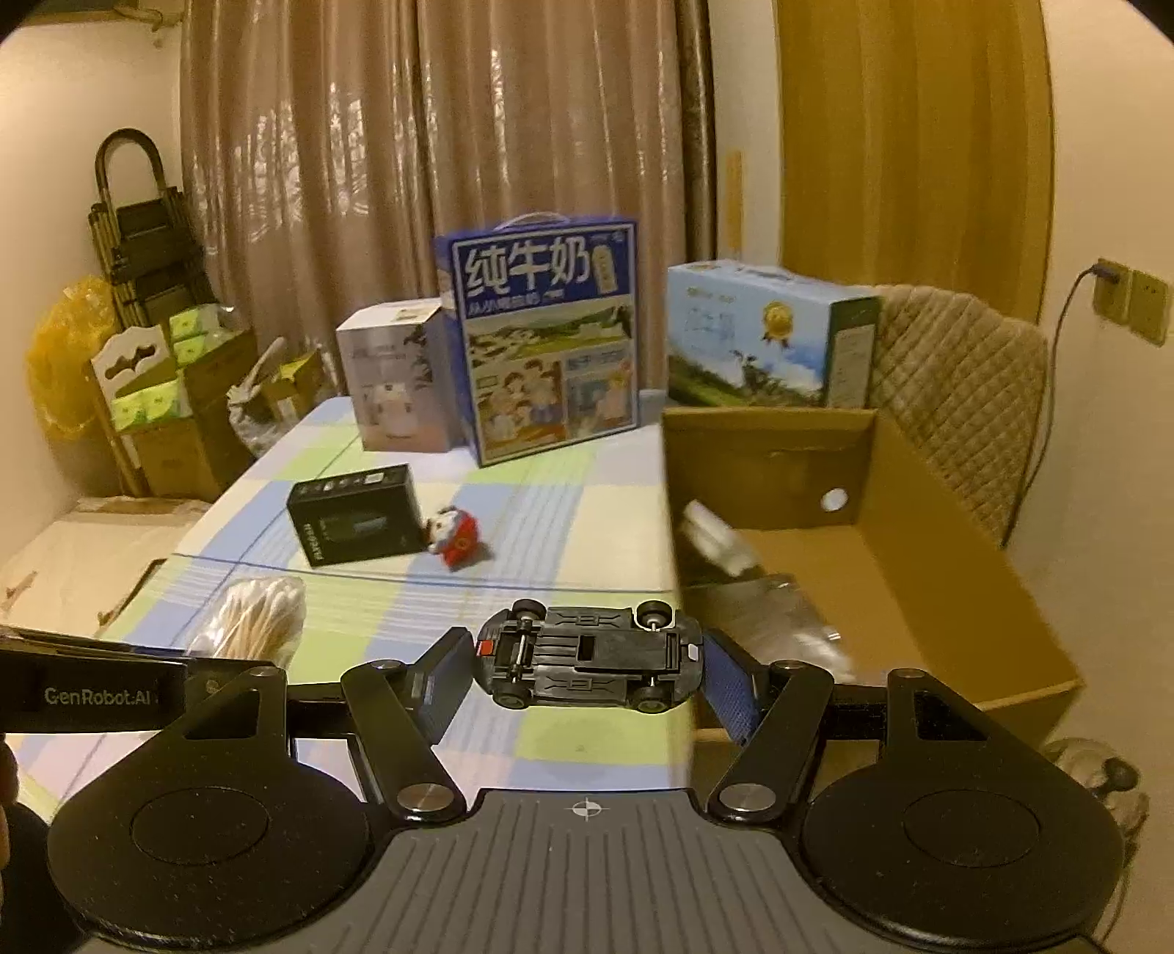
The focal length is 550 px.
Question: Which word should not go in the gap of 'in real life, the small black box at column 365, row 514 is ___ than the black toy car', bigger or smaller?
Answer: smaller

Question: Held at the same distance in front of a wrist camera, which would block more of the view, the black toy car or the small black box at column 365, row 514?
Answer: the small black box

